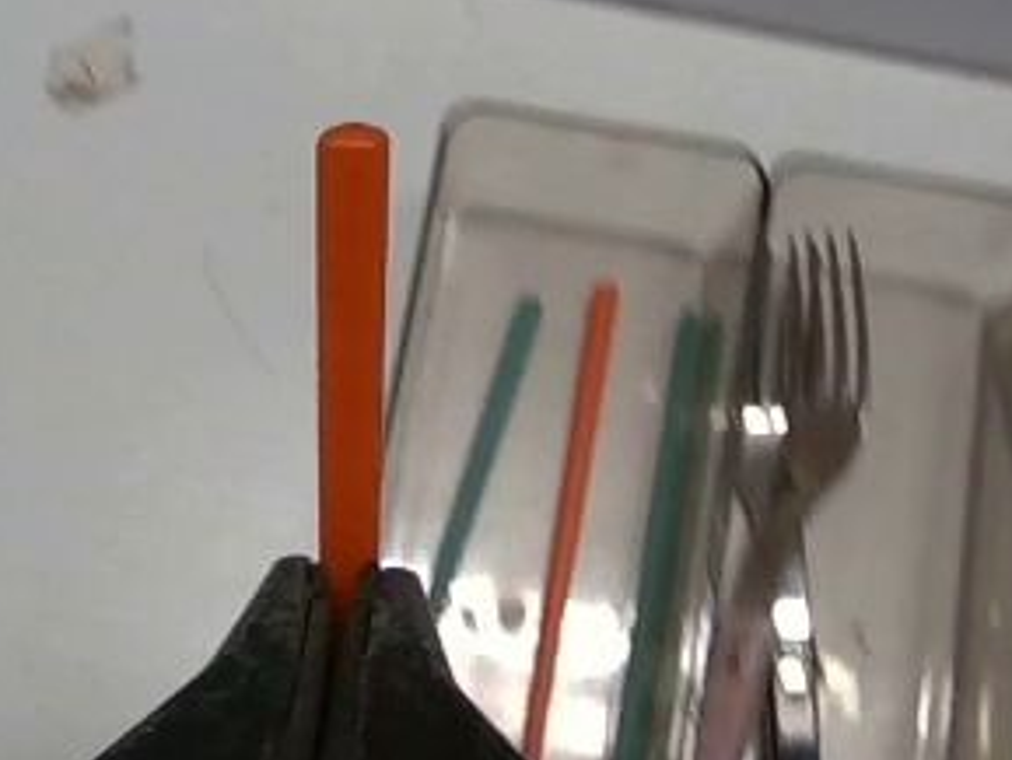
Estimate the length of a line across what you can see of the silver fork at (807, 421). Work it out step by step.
True size ≈ 13.6 cm
Edges: (748, 746), (842, 236)
Size in the image = √((842 − 748)² + (746 − 236)²) = 519 px
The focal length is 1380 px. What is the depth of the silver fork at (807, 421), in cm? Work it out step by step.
Depth = focal length × true size / size in the image = 1380 × 13.6 / 519 = 36.2 cm
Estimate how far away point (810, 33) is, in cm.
39.9
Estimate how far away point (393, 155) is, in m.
0.393
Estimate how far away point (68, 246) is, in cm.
38.7
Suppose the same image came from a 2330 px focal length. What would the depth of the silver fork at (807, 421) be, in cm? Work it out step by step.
Depth = focal length × true size / size in the image = 2330 × 13.6 / 519 = 61.1 cm
